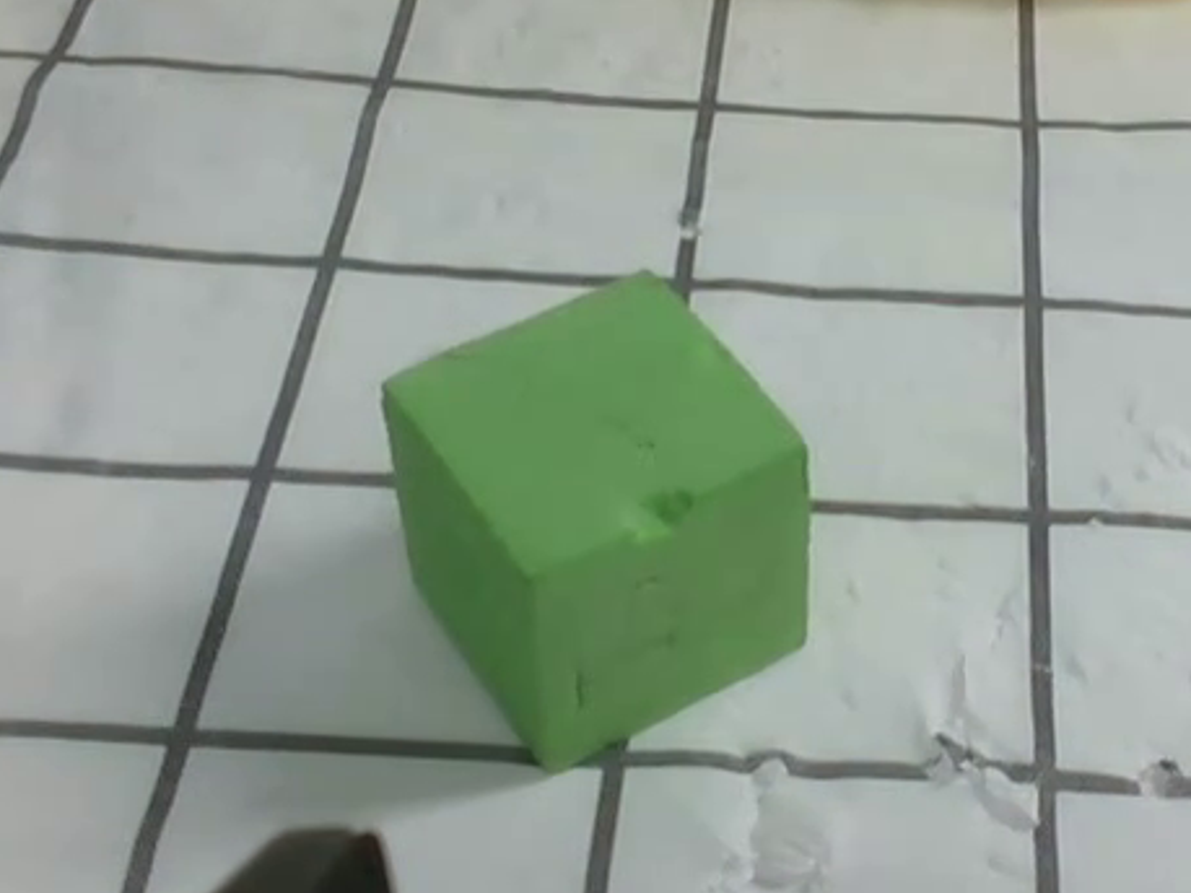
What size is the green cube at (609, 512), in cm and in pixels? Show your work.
True size ≈ 4.6 cm
Edge pixels: (515, 325), (701, 696)
Size in the image = √((701 − 515)² + (696 − 325)²) = 415 px
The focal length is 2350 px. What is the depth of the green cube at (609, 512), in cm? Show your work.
Depth = focal length × true size ÷ size in the image = 2350 × 4.6 ÷ 415 = 26.0 cm
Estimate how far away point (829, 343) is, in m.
0.314
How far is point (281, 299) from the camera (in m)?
0.316
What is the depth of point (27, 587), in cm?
27.8
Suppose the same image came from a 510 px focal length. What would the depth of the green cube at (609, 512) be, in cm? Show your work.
Depth = focal length × true size ÷ size in the image = 510 × 4.6 ÷ 415 = 5.7 cm
